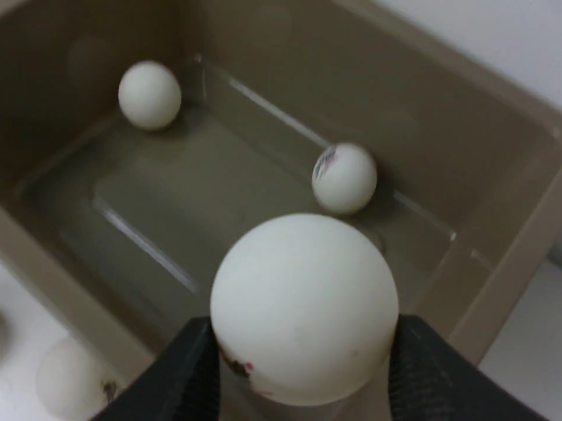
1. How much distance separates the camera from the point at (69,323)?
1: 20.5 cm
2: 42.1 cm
1
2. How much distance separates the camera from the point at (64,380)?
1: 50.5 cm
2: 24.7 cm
2
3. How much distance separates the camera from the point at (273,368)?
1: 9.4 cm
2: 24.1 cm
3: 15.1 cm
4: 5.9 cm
1
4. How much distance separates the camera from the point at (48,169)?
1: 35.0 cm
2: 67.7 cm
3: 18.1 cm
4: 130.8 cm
1
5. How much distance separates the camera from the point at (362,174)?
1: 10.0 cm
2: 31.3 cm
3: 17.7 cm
2
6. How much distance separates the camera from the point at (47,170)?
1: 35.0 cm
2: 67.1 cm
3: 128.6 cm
1
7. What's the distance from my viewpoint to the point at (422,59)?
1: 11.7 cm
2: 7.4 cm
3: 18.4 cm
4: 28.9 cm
4
